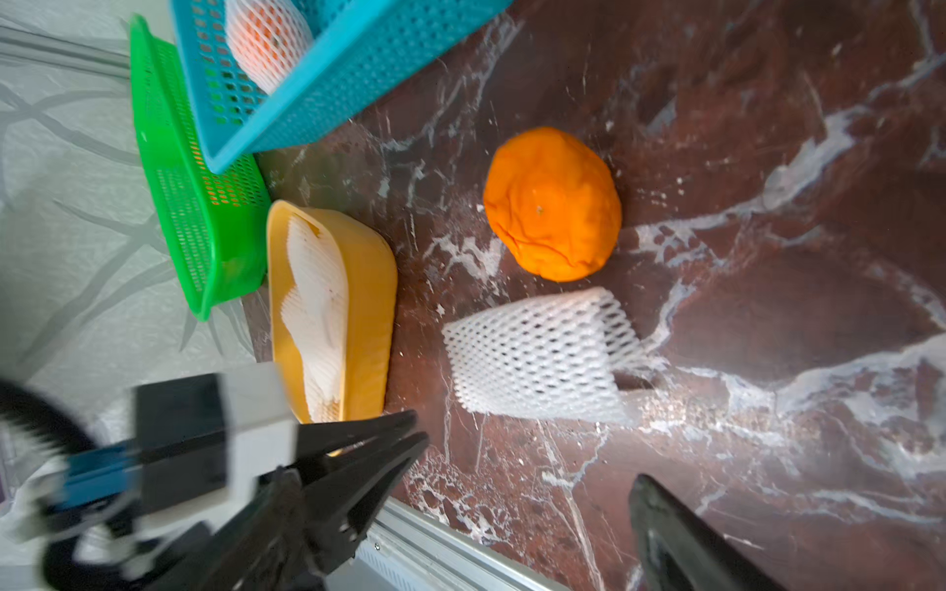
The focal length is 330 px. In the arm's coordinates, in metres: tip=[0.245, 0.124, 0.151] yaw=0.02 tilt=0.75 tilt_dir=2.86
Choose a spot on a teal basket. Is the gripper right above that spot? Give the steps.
Teal basket: at (261, 128)
Spot straight below the gripper: (598, 362)
Gap right in the image ≈ -0.222 m
Gap up in the image ≈ 0.119 m
Image right, in the arm's axes = (cos(yaw), sin(yaw)) = (cos(0.02), sin(0.02)) = (1.000, 0.020)
Image up, in the arm's axes = (-sin(yaw), cos(yaw)) = (-0.020, 1.000)
Move = gap right * image right + gap up * image up = -0.222 * (1.000, 0.020) + 0.119 * (-0.020, 1.000) = (-0.224, 0.115) m
Goal = tip + move = (0.245, 0.124) + (-0.224, 0.115) = (0.021, 0.239) m
Distance to move = sqrt((-0.224)^2 + 0.115^2) = 0.252 m
Lined up (within 0.02 m)? 0.252 >= 0.02, so no
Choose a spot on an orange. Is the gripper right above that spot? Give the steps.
Orange: at (550, 195)
Spot straight below the gripper: (598, 362)
Gap right in the image ≈ -0.029 m
Gap up in the image ≈ 0.077 m
Image right, in the arm's axes = (cos(yaw), sin(yaw)) = (cos(0.02), sin(0.02)) = (1.000, 0.020)
Image up, in the arm's axes = (-sin(yaw), cos(yaw)) = (-0.020, 1.000)
Move = gap right * image right + gap up * image up = -0.029 * (1.000, 0.020) + 0.077 * (-0.020, 1.000) = (-0.031, 0.076) m
Goal = tip + move = (0.245, 0.124) + (-0.031, 0.076) = (0.214, 0.200) m
Distance to move = sqrt((-0.031)^2 + 0.076^2) = 0.082 m
Lined up (within 0.02 m)? 0.082 >= 0.02, so no
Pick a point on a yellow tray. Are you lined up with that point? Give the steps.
Yellow tray: at (366, 251)
Spot straight below the gripper: (598, 362)
Gap right in the image ≈ -0.206 m
Gap up in the image ≈ 0.034 m
Image right, in the arm's axes = (cos(yaw), sin(yaw)) = (cos(0.02), sin(0.02)) = (1.000, 0.020)
Image up, in the arm's axes = (-sin(yaw), cos(yaw)) = (-0.020, 1.000)
Move = gap right * image right + gap up * image up = -0.206 * (1.000, 0.020) + 0.034 * (-0.020, 1.000) = (-0.207, 0.030) m
Goal = tip + move = (0.245, 0.124) + (-0.207, 0.030) = (0.038, 0.154) m
Distance to move = sqrt((-0.207)^2 + 0.030^2) = 0.209 m
Lined up (within 0.02 m)? 0.209 >= 0.02, so no
